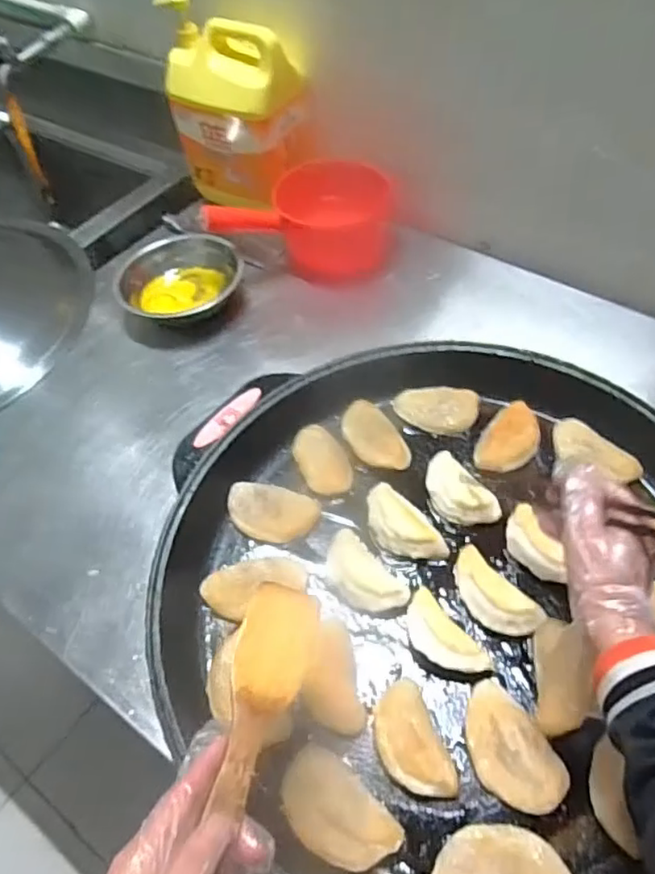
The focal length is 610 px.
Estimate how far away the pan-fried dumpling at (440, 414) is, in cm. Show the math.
Edges: (393, 410), (479, 410)
Actual span ≈ 10.0 cm
Span in pixels = 479 − 393 = 86 px
Distance from the camera = focal length × actual span ÷ span in pixels = 610 × 10.0 ÷ 86 = 70.9 cm
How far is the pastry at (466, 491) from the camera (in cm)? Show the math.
Edges: (430, 459), (497, 521)
Actual span ≈ 9.6 cm
Span in pixels = √((497 − 430)² + (521 − 459)²) = 91 px
Distance from the camera = focal length × actual span ÷ span in pixels = 610 × 9.6 ÷ 91 = 64.4 cm
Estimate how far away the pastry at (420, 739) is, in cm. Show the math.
Edges: (394, 682), (448, 798)
Actual span ≈ 10.6 cm
Span in pixels = √((448 − 394)² + (798 − 682)²) = 128 px
Distance from the camera = focal length × actual span ÷ span in pixels = 610 × 10.6 ÷ 128 = 50.5 cm
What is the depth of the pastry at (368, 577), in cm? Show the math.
Edges: (333, 538), (404, 607)
Actual span ≈ 9.5 cm
Span in pixels = √((404 − 333)² + (607 − 538)²) = 99 px
Distance from the camera = focal length × actual span ÷ span in pixels = 610 × 9.5 ÷ 99 = 58.5 cm
